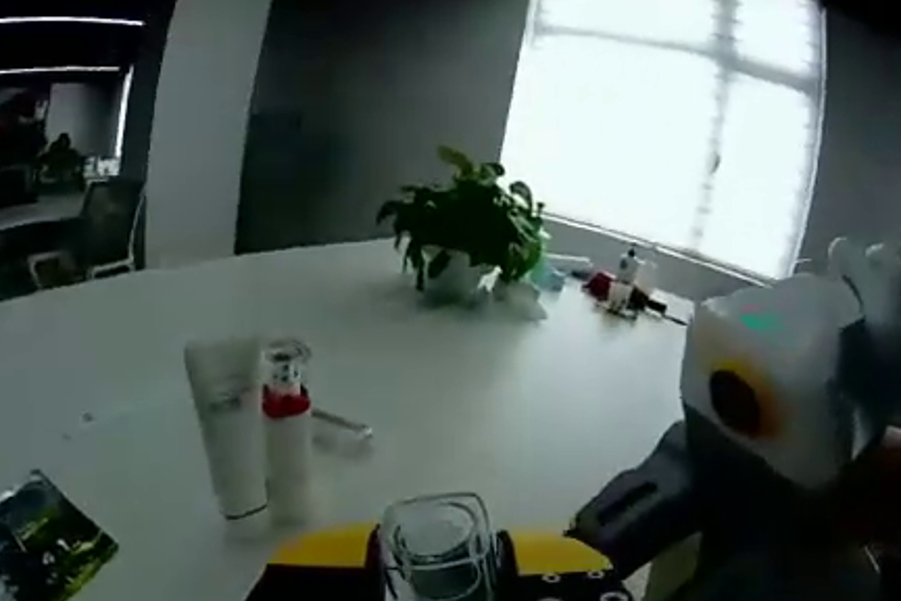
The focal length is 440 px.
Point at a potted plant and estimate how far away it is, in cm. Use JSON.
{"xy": [464, 226], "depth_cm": 98.4}
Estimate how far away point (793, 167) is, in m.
1.601
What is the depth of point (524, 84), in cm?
229.2
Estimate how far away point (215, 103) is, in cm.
233.2
